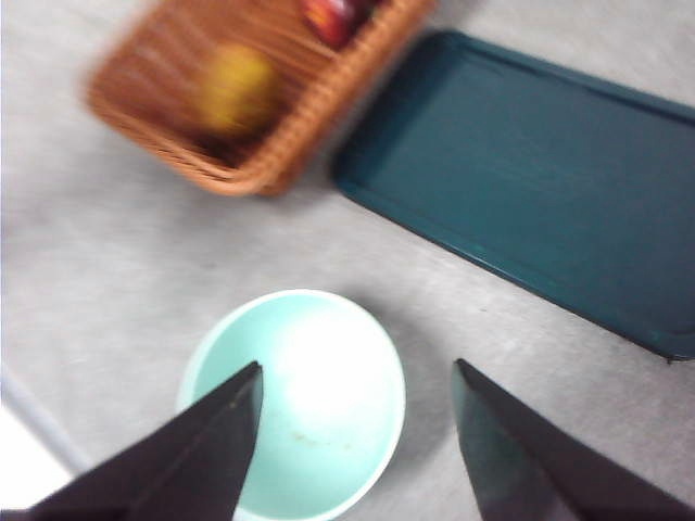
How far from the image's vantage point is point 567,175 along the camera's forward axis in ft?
1.069

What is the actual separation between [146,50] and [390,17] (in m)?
0.203

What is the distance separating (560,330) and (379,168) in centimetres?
16.6

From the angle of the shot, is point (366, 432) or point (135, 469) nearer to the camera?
point (135, 469)

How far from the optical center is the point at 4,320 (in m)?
0.380

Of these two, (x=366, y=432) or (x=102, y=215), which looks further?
(x=102, y=215)

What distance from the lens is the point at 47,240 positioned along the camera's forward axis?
1.322 ft

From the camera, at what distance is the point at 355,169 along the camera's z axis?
364 millimetres

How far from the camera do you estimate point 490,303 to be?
0.307 metres

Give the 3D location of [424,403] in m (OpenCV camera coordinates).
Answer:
(0.040, 0.086, 0.292)

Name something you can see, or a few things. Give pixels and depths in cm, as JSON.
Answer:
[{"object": "dark green flat plate", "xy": [543, 185], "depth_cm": 32.7}, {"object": "bowl", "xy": [357, 366], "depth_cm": 30.8}]

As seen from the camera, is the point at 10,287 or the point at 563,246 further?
the point at 10,287

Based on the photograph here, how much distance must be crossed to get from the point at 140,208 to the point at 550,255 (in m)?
0.310

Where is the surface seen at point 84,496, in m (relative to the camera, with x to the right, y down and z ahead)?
(-0.038, 0.034, 0.069)

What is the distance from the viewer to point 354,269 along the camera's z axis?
1.102ft

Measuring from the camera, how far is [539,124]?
1.135ft

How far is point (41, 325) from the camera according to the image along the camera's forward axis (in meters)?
0.371

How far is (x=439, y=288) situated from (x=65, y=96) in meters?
0.405
